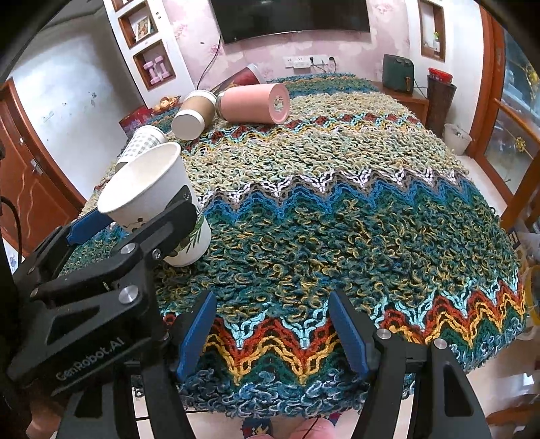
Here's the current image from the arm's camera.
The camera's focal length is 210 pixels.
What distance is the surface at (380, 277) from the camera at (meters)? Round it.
approximately 0.13 m
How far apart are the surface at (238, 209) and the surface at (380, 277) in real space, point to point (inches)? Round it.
approximately 5 in
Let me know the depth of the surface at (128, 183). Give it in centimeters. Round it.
approximately 13 cm
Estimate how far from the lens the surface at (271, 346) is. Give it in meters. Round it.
approximately 0.12 m
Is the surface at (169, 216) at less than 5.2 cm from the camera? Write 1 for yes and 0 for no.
0
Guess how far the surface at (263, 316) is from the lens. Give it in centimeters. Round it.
approximately 13 cm
